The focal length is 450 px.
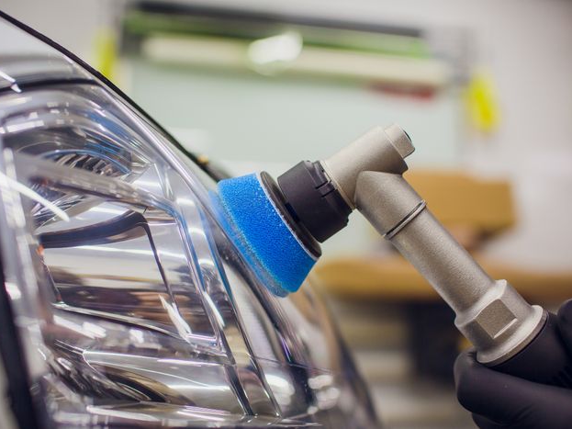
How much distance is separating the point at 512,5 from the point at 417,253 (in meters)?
1.82

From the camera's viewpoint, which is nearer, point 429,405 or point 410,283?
point 410,283

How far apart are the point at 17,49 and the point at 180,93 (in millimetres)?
1127

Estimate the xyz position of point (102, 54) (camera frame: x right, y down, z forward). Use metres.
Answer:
(-0.53, -0.46, 1.29)

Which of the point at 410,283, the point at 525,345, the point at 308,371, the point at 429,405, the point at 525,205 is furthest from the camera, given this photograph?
the point at 525,205

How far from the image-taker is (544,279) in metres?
1.17

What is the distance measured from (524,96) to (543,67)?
0.15m

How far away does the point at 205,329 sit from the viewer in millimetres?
295

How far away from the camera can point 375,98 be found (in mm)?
1536

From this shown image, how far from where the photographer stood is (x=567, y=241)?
1624mm

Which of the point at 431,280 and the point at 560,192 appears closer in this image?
the point at 431,280

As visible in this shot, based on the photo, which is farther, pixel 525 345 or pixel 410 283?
pixel 410 283

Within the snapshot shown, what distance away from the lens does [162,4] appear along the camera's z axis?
137 cm

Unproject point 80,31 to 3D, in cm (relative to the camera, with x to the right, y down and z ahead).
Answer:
(-63, -56, 137)

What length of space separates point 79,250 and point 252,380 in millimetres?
139

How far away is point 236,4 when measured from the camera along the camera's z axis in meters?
1.45

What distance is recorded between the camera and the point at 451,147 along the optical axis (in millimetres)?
1572

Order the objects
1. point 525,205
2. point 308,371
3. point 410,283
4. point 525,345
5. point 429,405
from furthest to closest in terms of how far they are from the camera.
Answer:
point 525,205 > point 429,405 > point 410,283 > point 308,371 > point 525,345

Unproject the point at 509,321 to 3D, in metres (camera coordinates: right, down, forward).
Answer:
(0.14, 0.07, 0.29)

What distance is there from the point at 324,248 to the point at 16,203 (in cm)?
108

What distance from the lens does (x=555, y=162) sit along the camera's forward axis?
5.44 feet

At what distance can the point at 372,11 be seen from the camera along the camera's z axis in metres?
1.57

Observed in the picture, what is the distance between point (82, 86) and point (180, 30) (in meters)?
1.18
